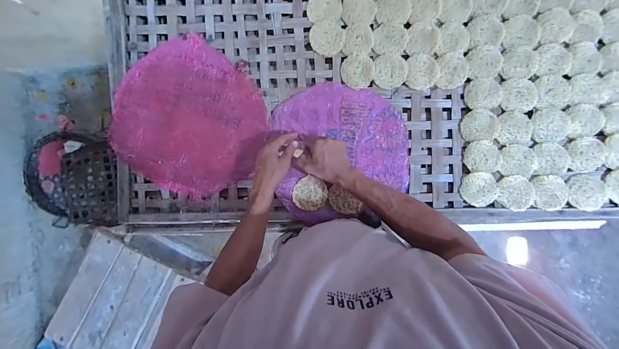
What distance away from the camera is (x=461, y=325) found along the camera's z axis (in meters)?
0.235

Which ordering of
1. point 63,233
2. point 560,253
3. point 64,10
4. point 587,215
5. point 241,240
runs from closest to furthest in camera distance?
point 241,240 < point 587,215 < point 64,10 < point 560,253 < point 63,233

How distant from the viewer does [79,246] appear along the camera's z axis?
1.360 metres

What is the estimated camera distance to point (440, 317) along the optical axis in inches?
9.56

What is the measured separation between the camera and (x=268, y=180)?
0.529 metres

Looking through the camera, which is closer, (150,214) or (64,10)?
(150,214)

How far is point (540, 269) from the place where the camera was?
123.0 cm

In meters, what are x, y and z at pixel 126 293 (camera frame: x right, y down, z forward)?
(-0.740, 0.480, 1.101)

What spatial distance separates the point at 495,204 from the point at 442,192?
0.374 feet

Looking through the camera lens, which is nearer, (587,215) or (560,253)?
(587,215)

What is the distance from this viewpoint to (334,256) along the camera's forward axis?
1.166 ft

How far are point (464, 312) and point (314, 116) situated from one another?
0.487 metres

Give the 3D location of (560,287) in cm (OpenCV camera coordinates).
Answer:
(111.7, 50.1, 121.0)

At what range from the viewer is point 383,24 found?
24.40 inches

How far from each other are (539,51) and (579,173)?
10.84 inches

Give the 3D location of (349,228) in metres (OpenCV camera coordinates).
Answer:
(0.068, 0.091, 0.459)

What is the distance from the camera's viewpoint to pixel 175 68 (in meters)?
0.641

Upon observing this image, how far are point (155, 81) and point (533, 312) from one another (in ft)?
2.550

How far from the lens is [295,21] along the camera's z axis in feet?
2.092

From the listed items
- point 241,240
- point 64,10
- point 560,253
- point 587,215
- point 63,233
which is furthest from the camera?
point 63,233

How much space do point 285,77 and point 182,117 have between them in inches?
10.31

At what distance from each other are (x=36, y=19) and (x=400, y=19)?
1.271 meters
